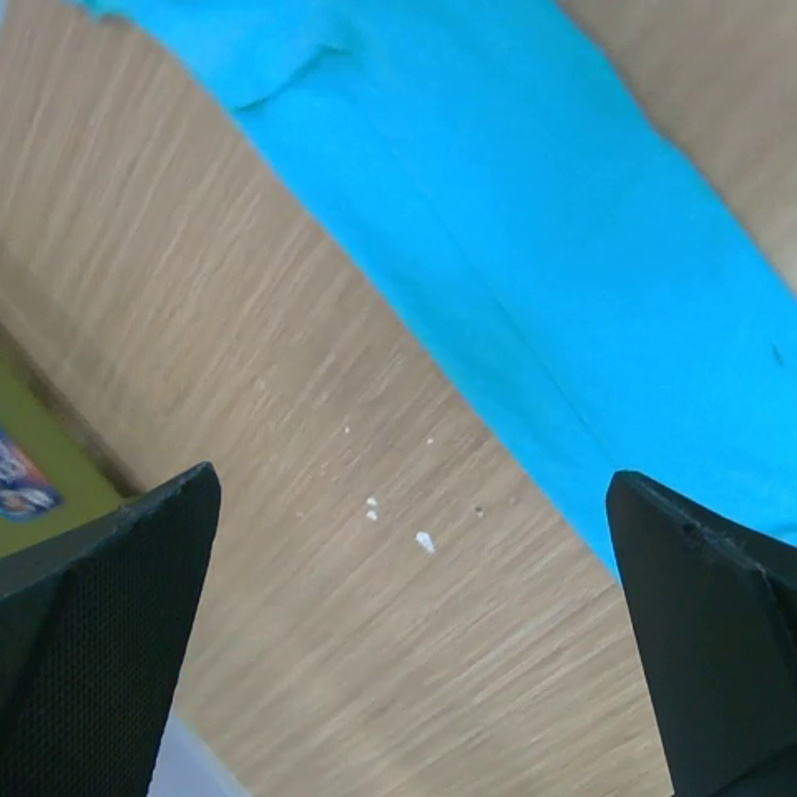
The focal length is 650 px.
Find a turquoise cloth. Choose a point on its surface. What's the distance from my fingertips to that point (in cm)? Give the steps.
Where the fingertips would meet: at (418, 482), depth ≈ 14.9 cm
Turquoise cloth: at (462, 140), depth ≈ 34.9 cm
Ahead = object depth - fingertip depth = 34.9 - 14.9 = 20.0 cm
Right of the fingertips ≈ 1.9 cm
Down from the fingertips ≈ -15.9 cm
Total distance = √(ahead² + right² + down²) = √(20.0² + 1.9² + (-15.9)²) = 25.6 cm
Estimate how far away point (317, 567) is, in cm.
47.6
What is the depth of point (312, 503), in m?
0.46
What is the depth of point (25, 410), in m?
0.50
